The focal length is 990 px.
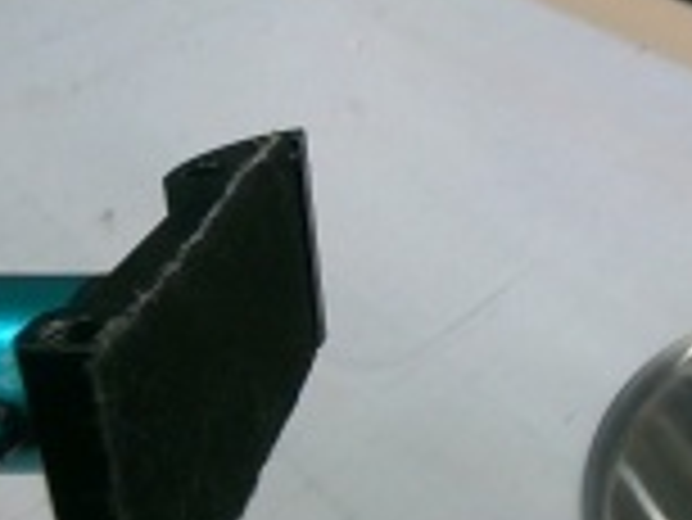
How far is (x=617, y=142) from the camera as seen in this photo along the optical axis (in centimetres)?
42.1

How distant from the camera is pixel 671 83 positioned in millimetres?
445

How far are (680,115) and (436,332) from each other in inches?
6.34

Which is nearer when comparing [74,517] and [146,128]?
[74,517]

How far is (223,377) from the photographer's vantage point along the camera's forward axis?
0.279ft

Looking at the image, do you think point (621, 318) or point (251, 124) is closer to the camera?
point (621, 318)

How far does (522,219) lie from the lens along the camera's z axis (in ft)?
1.308

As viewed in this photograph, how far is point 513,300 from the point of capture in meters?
0.367

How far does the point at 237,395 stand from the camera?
0.088 metres

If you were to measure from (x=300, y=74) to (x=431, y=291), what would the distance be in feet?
0.579

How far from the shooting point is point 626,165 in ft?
1.340

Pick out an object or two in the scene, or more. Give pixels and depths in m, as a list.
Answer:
- bowl (671,458): 0.297 m

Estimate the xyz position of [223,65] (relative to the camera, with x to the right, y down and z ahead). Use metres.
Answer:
(-0.060, -0.101, 0.528)

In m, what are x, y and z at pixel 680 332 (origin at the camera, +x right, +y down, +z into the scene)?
(0.118, 0.027, 0.338)

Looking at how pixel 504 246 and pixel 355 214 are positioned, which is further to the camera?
pixel 355 214

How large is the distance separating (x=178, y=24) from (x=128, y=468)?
0.523 metres

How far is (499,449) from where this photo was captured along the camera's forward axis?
32.3cm

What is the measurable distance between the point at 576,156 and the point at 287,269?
0.343 metres
